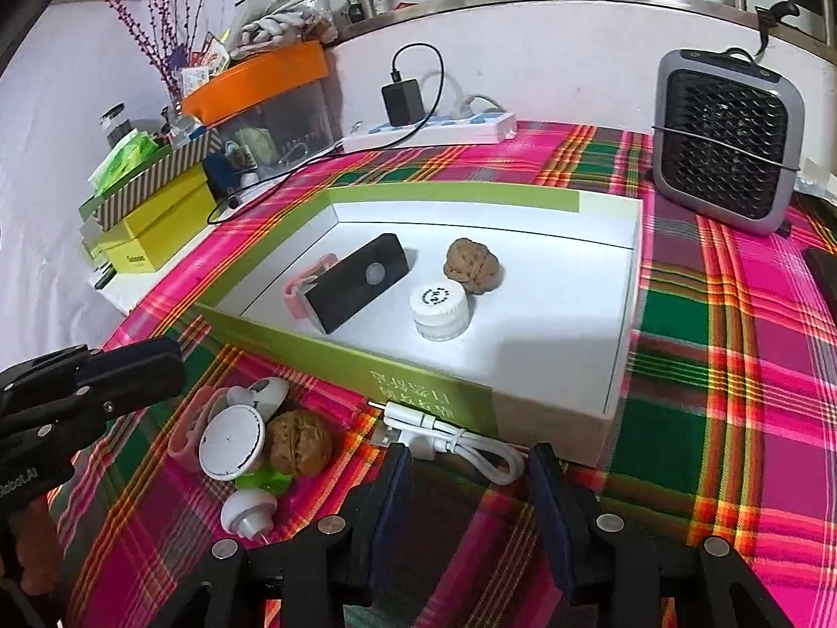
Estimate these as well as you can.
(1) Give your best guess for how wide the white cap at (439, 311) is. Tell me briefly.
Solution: My estimate is 0.03 metres.
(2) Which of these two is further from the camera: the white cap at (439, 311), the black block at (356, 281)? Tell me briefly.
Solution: It would be the black block.
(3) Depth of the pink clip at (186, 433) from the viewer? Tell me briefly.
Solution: Approximately 0.15 metres.
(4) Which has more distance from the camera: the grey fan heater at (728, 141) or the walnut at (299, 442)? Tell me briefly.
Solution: Farther: the grey fan heater
